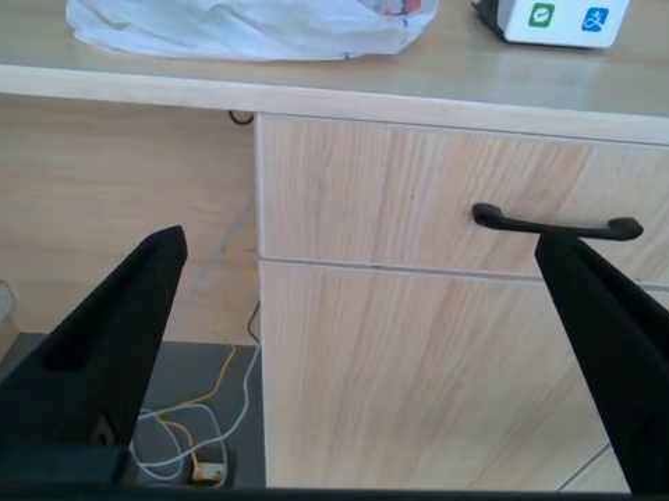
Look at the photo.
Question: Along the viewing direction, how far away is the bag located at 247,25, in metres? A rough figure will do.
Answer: 0.29 metres

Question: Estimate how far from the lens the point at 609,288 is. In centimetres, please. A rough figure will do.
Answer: 10 centimetres

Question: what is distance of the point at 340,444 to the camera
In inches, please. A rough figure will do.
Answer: 24 inches

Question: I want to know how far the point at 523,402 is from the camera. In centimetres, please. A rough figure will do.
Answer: 52 centimetres

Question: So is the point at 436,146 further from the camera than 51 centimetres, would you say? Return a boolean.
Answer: false

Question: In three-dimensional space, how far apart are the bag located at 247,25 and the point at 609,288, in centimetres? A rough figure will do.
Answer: 26 centimetres

